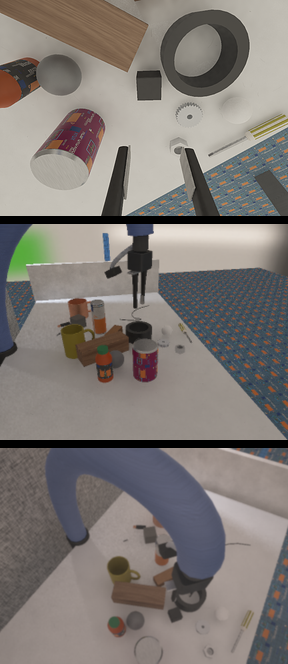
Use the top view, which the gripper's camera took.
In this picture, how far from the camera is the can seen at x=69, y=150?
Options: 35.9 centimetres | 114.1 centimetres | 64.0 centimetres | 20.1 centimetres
20.1 centimetres
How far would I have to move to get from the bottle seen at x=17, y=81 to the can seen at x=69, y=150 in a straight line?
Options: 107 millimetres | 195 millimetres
107 millimetres
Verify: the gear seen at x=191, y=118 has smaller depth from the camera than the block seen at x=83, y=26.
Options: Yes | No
No
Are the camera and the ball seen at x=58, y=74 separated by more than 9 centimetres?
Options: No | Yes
Yes
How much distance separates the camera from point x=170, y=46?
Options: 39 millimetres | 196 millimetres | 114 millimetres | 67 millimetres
196 millimetres
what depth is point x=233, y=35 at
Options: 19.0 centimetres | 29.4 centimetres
19.0 centimetres
